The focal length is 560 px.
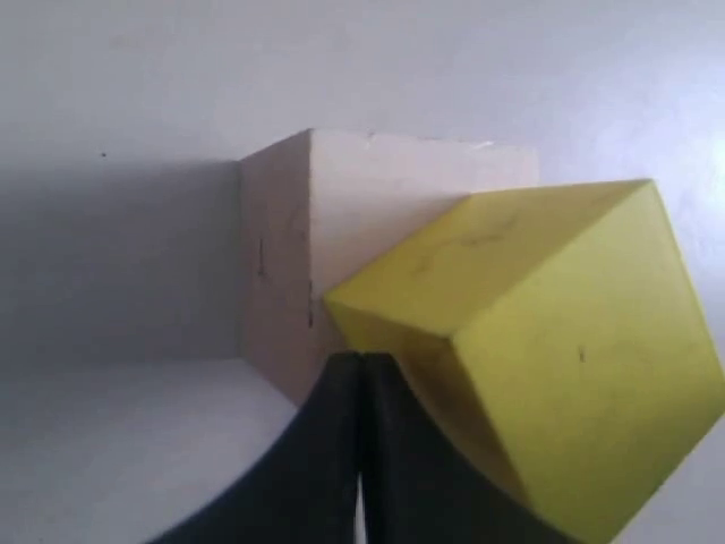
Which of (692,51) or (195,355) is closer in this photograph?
(195,355)

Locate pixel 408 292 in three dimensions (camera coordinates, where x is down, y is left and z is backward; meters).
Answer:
(0.010, -0.011, -0.124)

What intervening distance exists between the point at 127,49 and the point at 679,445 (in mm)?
205

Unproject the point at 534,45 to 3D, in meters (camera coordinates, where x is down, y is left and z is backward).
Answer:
(-0.100, -0.086, -0.279)

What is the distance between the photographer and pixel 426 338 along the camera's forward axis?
0.106 m

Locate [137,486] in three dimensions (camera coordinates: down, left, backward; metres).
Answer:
(0.088, 0.082, -0.207)

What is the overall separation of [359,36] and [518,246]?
15.3cm

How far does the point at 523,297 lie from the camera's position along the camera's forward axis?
0.345 feet

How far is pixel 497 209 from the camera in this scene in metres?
0.148

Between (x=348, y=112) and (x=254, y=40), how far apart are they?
4.7 cm

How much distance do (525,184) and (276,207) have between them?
3.13 inches

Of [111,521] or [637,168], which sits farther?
[637,168]

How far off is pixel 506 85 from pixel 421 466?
0.768 ft

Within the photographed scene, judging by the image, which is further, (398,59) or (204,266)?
(398,59)

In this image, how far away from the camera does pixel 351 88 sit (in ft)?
0.781

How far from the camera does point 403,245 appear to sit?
15.5cm

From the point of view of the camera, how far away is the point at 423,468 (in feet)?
0.246

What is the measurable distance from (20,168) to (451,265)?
0.491ft

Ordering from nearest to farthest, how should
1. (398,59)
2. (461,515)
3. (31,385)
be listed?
(461,515) → (31,385) → (398,59)

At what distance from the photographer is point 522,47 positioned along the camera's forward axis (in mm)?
277

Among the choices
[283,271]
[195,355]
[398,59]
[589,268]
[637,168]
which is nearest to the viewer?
[589,268]

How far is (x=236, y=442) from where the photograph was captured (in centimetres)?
22.3

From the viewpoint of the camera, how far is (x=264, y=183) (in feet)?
0.611
